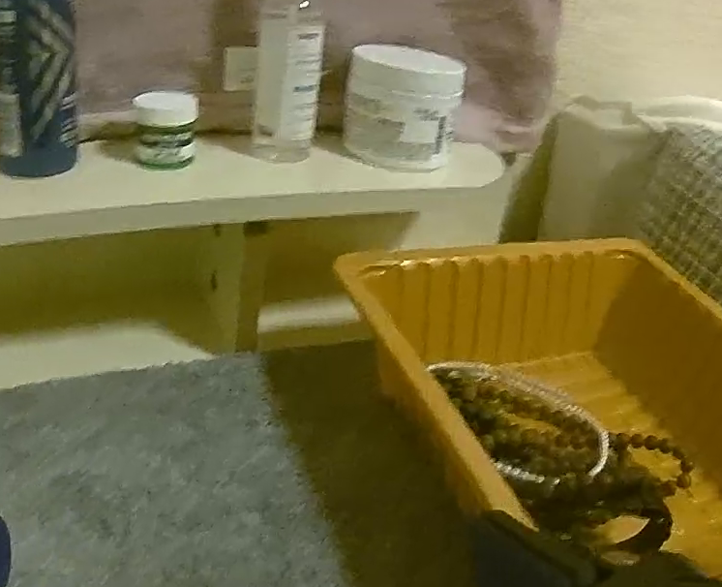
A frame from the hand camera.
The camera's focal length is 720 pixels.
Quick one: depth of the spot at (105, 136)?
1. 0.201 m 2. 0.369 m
2.
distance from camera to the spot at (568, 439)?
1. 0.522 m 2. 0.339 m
2.
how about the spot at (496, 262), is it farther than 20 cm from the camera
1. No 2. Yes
2.
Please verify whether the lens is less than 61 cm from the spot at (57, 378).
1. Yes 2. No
1.
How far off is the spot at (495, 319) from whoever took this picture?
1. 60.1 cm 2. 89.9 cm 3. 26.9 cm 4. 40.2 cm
4.
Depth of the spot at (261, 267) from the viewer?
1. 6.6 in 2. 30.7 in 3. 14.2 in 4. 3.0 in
3.
